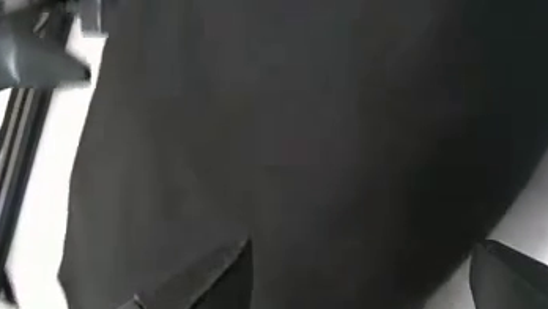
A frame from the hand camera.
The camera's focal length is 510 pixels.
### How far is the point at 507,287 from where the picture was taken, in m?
The point at 507,287 sits about 0.084 m away.

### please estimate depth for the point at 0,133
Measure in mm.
556 mm, roughly.

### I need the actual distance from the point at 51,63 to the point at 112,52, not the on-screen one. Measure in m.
Roughly 0.031 m in a straight line.

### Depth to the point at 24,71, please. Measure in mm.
That's 255 mm.

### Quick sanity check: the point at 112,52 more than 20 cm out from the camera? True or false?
true

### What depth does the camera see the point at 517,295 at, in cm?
Looks like 8.0 cm.

